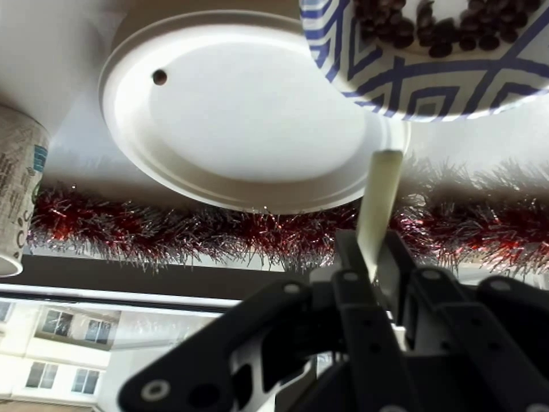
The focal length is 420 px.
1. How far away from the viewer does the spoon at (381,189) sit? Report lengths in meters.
It's 0.15 meters away.
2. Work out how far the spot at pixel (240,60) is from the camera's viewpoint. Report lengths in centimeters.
The spot at pixel (240,60) sits about 27 centimeters away.
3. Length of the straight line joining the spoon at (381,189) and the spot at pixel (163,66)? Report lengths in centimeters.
My estimate is 19 centimeters.
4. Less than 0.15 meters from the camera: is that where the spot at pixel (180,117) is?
no
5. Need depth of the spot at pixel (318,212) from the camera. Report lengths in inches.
Looks like 16 inches.
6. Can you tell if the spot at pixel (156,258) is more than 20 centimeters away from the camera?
yes
